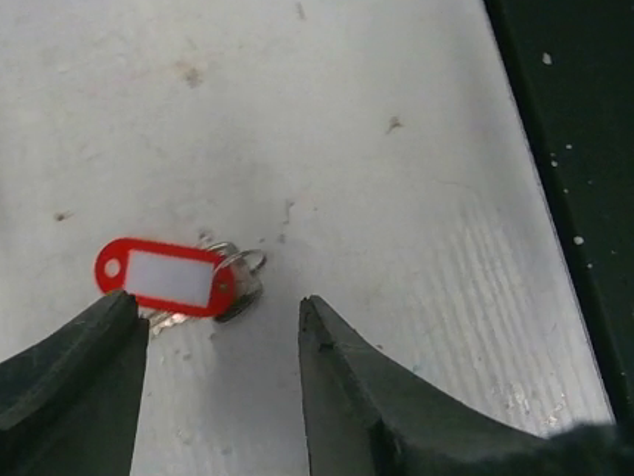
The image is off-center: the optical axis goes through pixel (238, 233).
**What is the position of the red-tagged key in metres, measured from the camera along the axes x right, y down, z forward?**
-0.024, 0.013, 0.213

